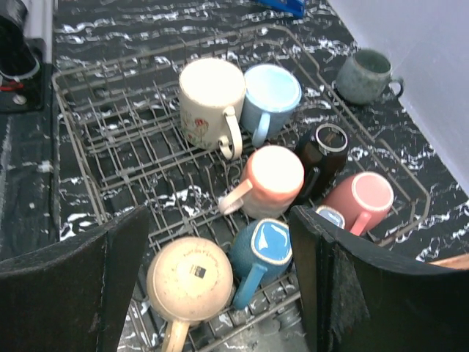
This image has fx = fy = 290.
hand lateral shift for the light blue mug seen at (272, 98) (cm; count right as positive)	7
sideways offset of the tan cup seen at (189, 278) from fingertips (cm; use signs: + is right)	-4
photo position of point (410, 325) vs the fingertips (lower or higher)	lower
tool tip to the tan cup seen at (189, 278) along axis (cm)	3
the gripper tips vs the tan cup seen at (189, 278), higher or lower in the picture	higher
